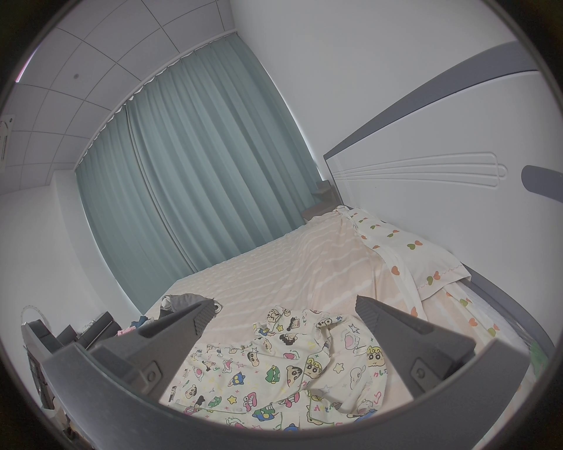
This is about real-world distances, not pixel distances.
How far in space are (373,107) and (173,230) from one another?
1.906 meters

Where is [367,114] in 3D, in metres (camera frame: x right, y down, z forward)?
(0.292, -0.373, 0.396)

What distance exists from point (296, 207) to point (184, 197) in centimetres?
119.8

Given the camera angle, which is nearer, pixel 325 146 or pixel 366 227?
pixel 366 227

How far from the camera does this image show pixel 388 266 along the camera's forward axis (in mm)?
311

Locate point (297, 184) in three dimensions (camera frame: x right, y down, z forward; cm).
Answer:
(17.3, -42.7, 154.4)

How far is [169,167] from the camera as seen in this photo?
1336 millimetres

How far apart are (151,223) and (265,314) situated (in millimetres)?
1778

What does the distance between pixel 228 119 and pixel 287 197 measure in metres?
1.014

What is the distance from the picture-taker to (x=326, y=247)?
0.565 metres

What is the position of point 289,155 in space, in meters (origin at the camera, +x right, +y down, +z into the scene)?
(0.085, -0.699, 1.446)

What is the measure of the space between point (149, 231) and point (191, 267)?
680mm

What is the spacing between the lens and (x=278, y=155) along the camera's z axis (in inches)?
56.75

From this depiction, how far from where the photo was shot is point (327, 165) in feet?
3.701

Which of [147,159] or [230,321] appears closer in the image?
[230,321]

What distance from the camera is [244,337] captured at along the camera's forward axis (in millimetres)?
433

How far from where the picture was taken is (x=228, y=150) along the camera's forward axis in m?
1.363

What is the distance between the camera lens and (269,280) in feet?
2.339

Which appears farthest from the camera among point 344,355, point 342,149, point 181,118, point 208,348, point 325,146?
point 181,118

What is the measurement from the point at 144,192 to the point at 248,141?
4.373 feet

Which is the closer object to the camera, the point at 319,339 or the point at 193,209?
the point at 319,339

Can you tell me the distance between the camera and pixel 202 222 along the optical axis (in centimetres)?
149.3

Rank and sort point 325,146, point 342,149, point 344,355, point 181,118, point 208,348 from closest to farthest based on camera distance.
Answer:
point 344,355
point 208,348
point 342,149
point 325,146
point 181,118
